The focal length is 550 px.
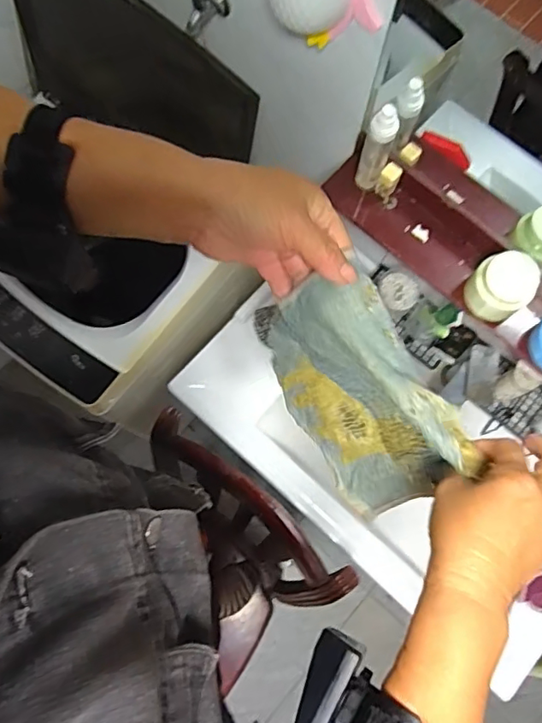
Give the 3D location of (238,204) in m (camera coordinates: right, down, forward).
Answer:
(-0.019, -0.094, 0.327)

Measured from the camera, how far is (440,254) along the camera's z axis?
83.3 cm

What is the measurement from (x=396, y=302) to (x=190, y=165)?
69.9cm

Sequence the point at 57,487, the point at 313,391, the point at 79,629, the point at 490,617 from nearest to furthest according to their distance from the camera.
the point at 79,629, the point at 57,487, the point at 490,617, the point at 313,391

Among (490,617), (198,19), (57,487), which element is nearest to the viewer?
(57,487)

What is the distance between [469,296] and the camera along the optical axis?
2.597 feet

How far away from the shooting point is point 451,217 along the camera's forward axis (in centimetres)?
83.2

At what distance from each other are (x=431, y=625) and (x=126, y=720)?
0.586 feet

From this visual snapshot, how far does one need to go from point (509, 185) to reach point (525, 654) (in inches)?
37.31

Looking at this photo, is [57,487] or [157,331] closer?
[57,487]

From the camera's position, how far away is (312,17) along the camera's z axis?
647mm

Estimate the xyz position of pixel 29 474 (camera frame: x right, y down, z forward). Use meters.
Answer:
(-0.123, 0.058, 0.277)

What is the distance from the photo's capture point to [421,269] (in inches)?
33.11

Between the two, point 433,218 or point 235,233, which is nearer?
point 235,233

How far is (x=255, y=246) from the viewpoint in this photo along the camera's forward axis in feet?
1.131

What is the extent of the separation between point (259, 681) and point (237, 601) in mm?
200

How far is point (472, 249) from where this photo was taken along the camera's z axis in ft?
2.697

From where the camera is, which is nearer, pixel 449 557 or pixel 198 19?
pixel 449 557

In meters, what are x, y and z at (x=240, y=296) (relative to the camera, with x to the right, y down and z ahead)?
(-0.064, -0.136, 1.152)

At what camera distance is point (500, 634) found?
0.322 m

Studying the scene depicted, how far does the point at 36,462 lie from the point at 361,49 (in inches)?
33.36

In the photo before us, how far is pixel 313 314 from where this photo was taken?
1.265 ft

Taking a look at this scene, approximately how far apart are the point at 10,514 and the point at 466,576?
257mm
